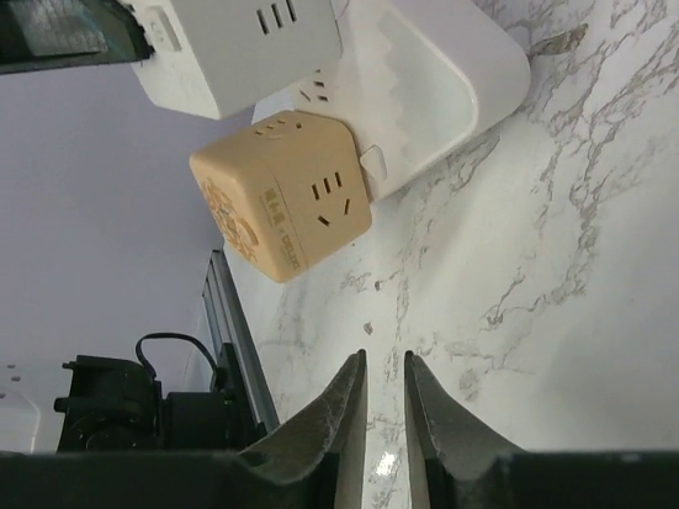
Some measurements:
Which one is the hand closer to, the white power strip at pixel 226,54 or the tan cube plug? Reply in plain English.

Comparing distances from the fingertips to the white power strip at pixel 226,54 and to the tan cube plug, the shorter one belongs to the tan cube plug.

